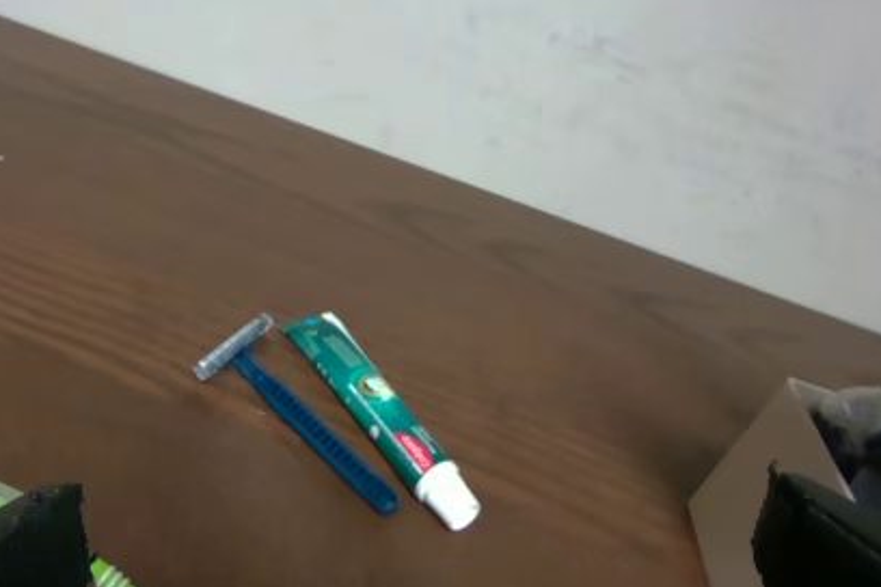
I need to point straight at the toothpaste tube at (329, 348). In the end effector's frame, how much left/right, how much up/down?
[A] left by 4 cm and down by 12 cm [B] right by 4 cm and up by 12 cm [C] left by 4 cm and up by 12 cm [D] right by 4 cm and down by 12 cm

A

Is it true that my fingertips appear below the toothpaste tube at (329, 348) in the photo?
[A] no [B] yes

B

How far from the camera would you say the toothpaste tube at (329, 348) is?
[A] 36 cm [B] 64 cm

A

